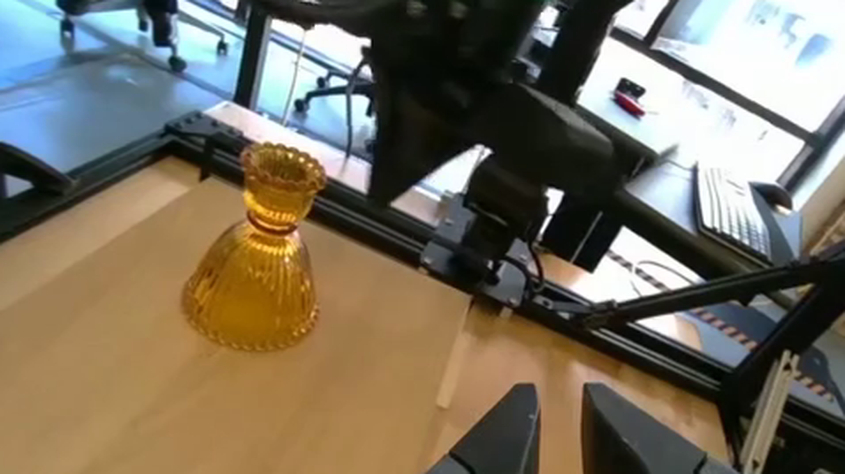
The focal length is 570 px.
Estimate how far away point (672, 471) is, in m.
0.070
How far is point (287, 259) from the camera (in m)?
0.292
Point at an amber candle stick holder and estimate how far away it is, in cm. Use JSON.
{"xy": [248, 299], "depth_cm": 28.8}
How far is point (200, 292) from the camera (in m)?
0.290
